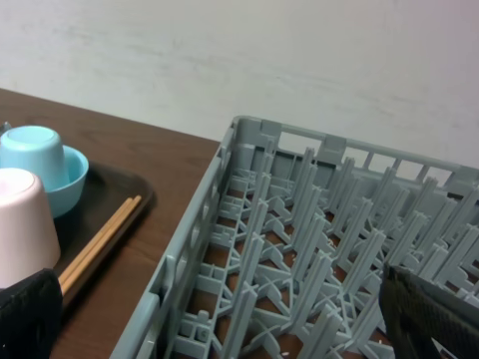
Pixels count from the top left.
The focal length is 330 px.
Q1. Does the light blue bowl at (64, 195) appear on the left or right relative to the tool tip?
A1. left

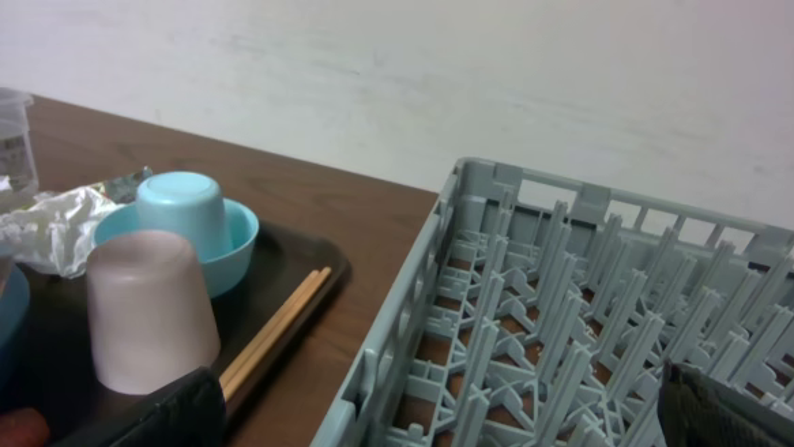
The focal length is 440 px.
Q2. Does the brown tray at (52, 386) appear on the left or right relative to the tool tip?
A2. left

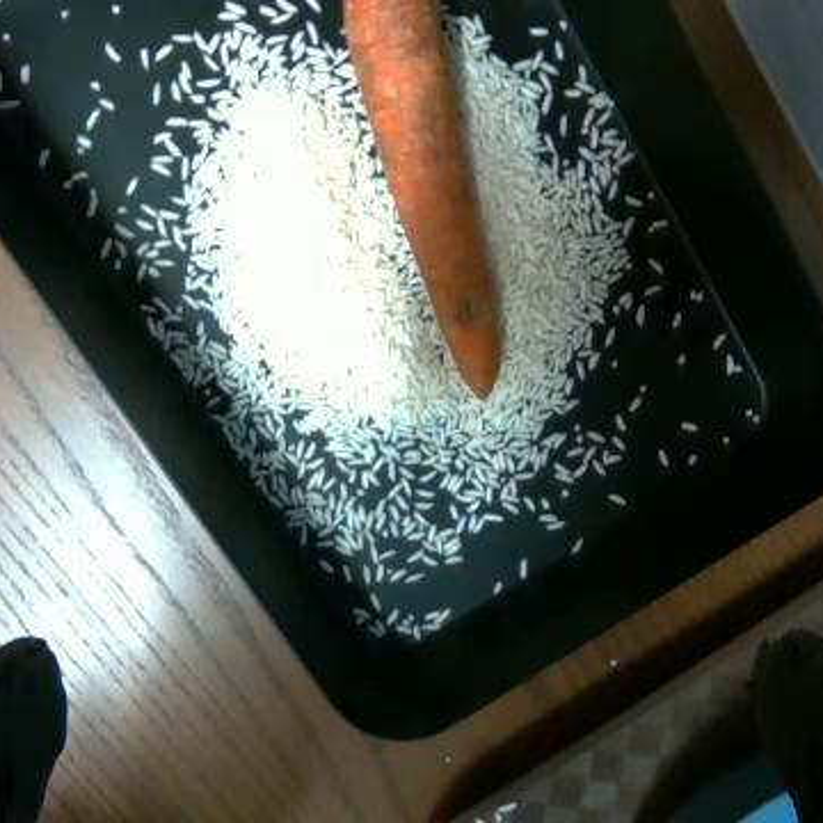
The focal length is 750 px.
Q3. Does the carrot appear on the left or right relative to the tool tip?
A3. right

